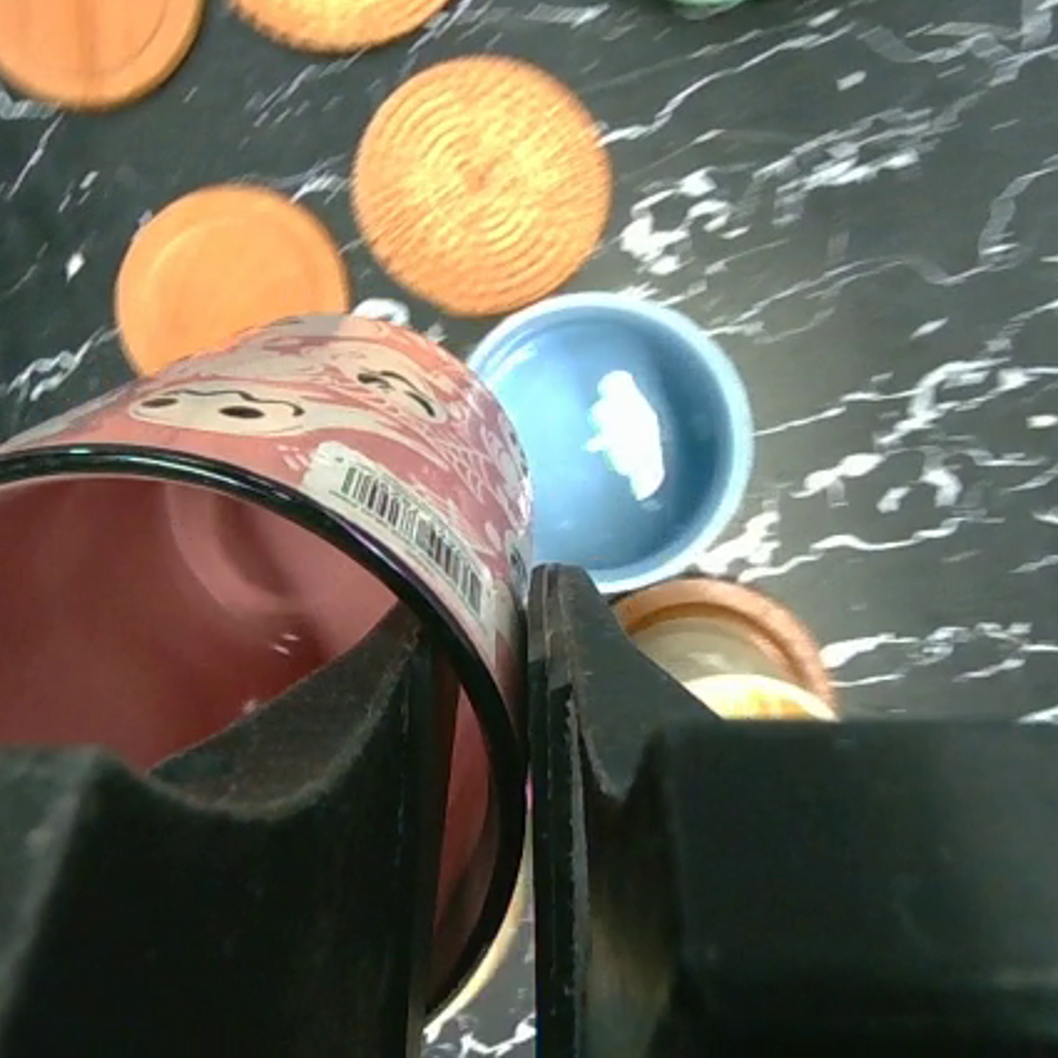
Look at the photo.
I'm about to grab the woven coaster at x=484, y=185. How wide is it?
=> 9.9 centimeters
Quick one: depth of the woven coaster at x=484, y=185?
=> 38.0 centimeters
